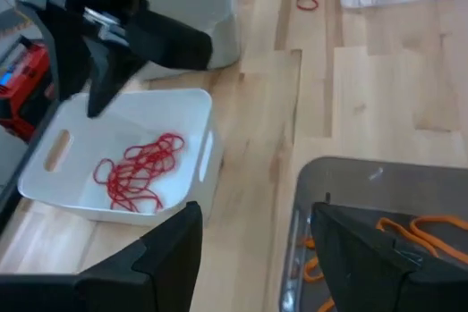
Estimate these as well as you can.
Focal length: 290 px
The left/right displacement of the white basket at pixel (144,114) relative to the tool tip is 0.119 m to the left.
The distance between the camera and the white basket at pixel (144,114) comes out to 0.360 m.
